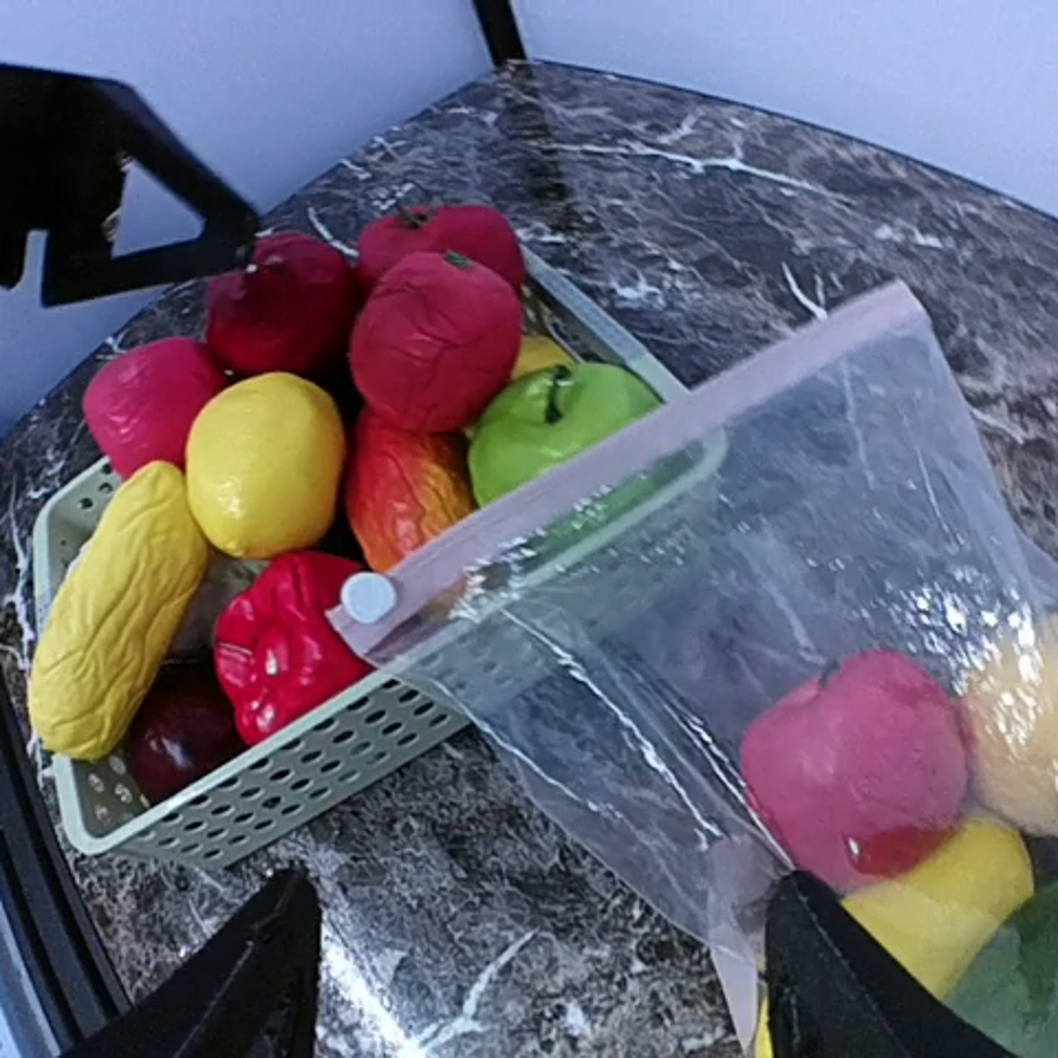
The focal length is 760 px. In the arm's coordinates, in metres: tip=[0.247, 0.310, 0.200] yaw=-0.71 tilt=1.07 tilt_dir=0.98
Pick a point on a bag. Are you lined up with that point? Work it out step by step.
Bag: at (761, 640)
Where the gripper would land if it went straight down: (660, 958)
Gap right in the picture ≈ 0.050 m
Gap up in the picture ≈ 0.123 m
Picture right, in the arm's axes = (cos(yaw), sin(yaw)) = (cos(-0.71), sin(-0.71)) = (0.758, -0.652)
Picture up, in the arm's axes = (-sin(yaw), cos(yaw)) = (0.652, 0.758)
Move = gap right × picture right + gap up × picture up = 0.050 × (0.758, -0.652) + 0.123 × (0.652, 0.758) = (0.118, 0.061) m
Target = tip + move = (0.247, 0.310) + (0.118, 0.061) = (0.365, 0.371) m
Length of the move = √(0.118² + 0.061²) = 0.133 m
Lined up (within 0.02 m)? 0.133 ≥ 0.02, so no
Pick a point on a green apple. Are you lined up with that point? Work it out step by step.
Green apple: at (554, 413)
Where the gripper would land if it went straight down: (660, 958)
Gap right in the picture ≈ -0.016 m
Gap up in the picture ≈ 0.177 m
Picture right, in the arm's axes = (cos(yaw), sin(yaw)) = (cos(-0.71), sin(-0.71)) = (0.758, -0.652)
Picture up, in the arm's axes = (-sin(yaw), cos(yaw)) = (0.652, 0.758)
Move = gap right × picture right + gap up × picture up = -0.016 × (0.758, -0.652) + 0.177 × (0.652, 0.758) = (0.103, 0.145) m
Target = tip + move = (0.247, 0.310) + (0.103, 0.145) = (0.350, 0.455) m
Length of the move = √(0.103² + 0.145²) = 0.178 m
Lined up (within 0.02 m)? 0.178 ≥ 0.02, so no
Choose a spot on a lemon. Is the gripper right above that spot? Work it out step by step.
Lemon: at (265, 452)
Where the gripper would land if it went straight down: (660, 958)
Gap right in the picture ≈ -0.120 m
Gap up in the picture ≈ 0.162 m
Picture right, in the arm's axes = (cos(yaw), sin(yaw)) = (cos(-0.71), sin(-0.71)) = (0.758, -0.652)
Picture up, in the arm's axes = (-sin(yaw), cos(yaw)) = (0.652, 0.758)
Move = gap right × picture right + gap up × picture up = -0.120 × (0.758, -0.652) + 0.162 × (0.652, 0.758) = (0.015, 0.201) m
Target = tip + move = (0.247, 0.310) + (0.015, 0.201) = (0.262, 0.511) m
Length of the move = √(0.015² + 0.201²) = 0.202 m
Lined up (within 0.02 m)? 0.202 ≥ 0.02, so no
